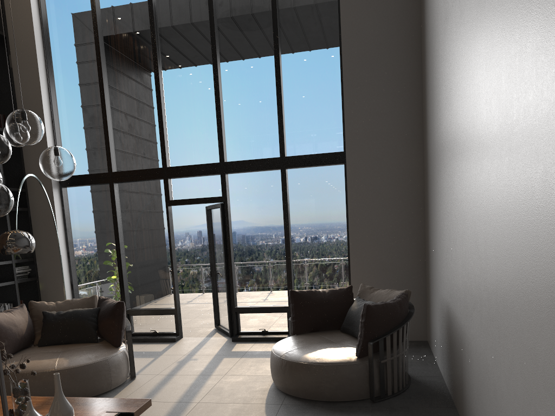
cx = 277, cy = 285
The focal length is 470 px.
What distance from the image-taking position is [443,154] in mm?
4257

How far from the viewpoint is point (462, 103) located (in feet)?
10.9

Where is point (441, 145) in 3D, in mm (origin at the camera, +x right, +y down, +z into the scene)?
(1505, -1274, 4339)

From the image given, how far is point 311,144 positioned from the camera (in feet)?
21.0

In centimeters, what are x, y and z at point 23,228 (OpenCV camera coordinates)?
(-382, -85, 711)

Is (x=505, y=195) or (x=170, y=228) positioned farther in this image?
(x=170, y=228)

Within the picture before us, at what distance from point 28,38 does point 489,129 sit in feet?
22.3

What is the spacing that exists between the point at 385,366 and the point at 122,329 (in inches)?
112

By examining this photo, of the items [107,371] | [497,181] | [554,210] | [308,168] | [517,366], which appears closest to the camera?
[554,210]

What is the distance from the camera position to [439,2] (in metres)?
4.22

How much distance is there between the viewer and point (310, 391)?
4.29 m

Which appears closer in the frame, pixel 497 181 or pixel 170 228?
pixel 497 181

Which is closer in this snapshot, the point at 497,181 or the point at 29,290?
the point at 497,181

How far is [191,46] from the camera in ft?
21.5

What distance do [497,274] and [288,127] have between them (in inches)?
180

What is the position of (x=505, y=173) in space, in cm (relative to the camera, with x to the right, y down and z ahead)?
(110, -54, 229)

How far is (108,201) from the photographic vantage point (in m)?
7.11

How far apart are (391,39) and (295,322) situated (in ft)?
12.0

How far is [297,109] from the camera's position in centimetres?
638

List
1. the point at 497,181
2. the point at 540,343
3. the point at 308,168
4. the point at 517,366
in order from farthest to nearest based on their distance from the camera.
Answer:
the point at 308,168 → the point at 497,181 → the point at 517,366 → the point at 540,343

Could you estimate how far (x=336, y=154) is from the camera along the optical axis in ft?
20.5

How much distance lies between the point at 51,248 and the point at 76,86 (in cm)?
242

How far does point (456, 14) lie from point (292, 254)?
3740 millimetres
